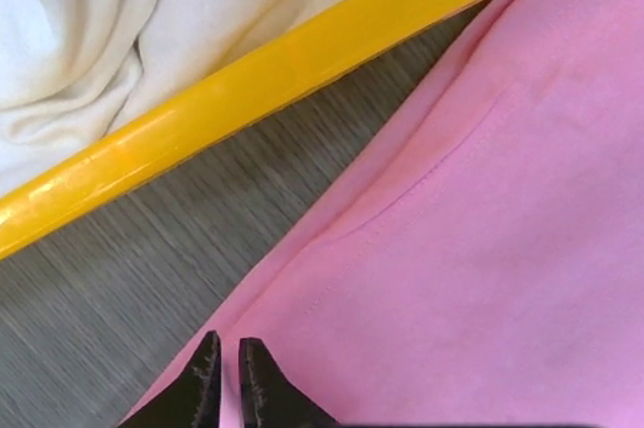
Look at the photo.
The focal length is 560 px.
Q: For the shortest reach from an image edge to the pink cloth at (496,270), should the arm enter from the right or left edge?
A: right
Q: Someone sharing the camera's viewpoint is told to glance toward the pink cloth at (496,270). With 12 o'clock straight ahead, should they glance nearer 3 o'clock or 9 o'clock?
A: 3 o'clock
